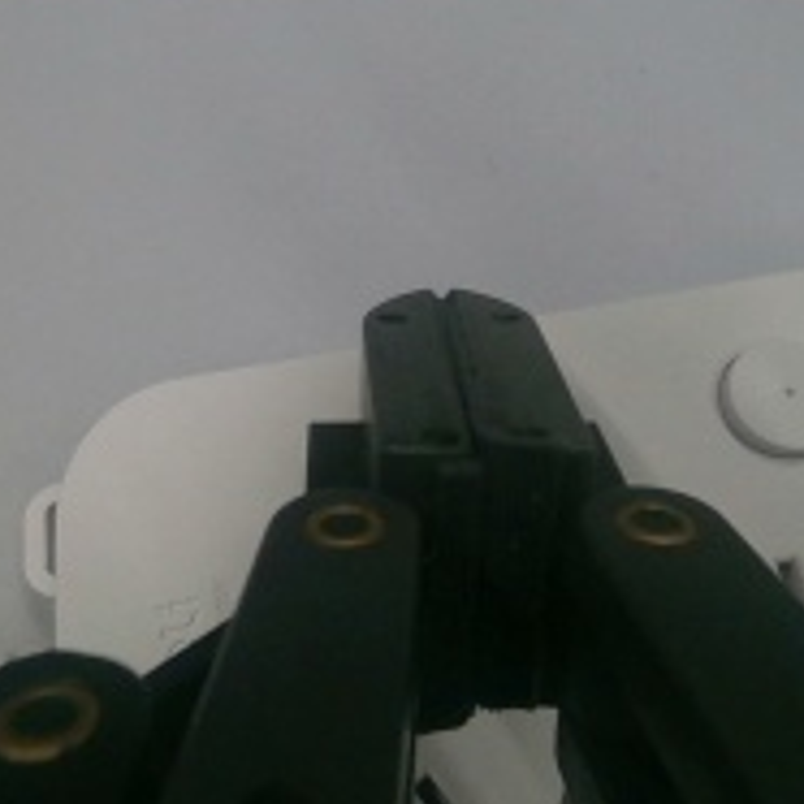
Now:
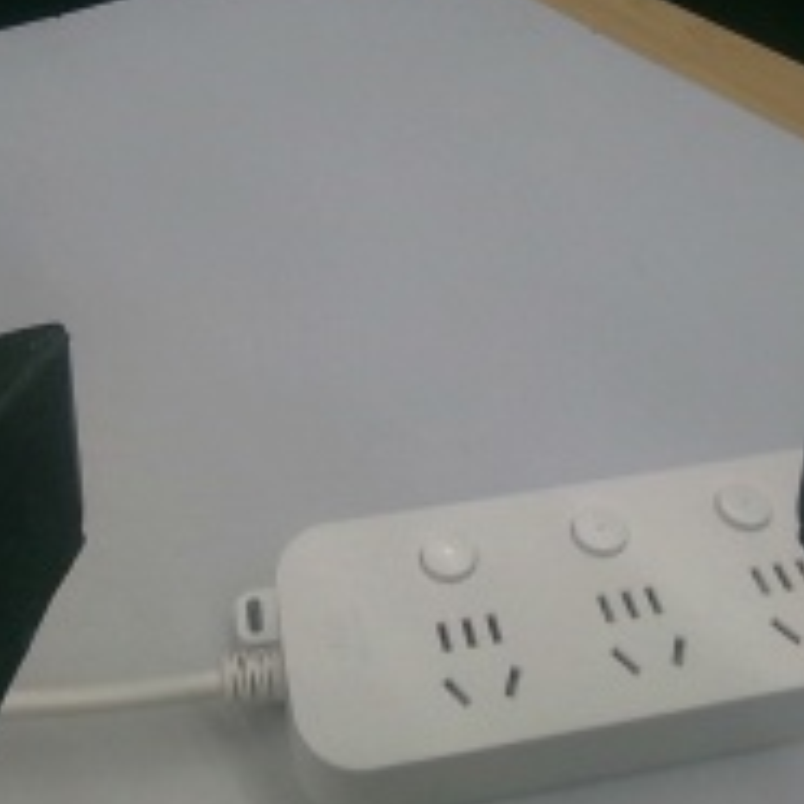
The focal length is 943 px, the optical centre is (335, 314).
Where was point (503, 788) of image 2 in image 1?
out of view
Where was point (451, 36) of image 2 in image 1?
out of view
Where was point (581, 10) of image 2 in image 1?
out of view
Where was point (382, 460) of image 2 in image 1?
[341, 199]
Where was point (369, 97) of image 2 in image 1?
out of view
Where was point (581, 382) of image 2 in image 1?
[725, 39]
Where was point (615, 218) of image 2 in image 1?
out of view
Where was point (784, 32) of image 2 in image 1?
out of view
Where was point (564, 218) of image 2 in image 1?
out of view
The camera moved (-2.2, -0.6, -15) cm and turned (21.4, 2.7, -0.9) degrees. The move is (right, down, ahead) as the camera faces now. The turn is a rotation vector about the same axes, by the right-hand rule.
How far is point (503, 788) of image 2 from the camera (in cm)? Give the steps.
Match in image 1: out of view, so can't triangulate
Depth ≈ 22.8 cm
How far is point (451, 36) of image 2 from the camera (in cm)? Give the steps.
Match in image 1: out of view, so can't triangulate
Depth ≈ 54.0 cm
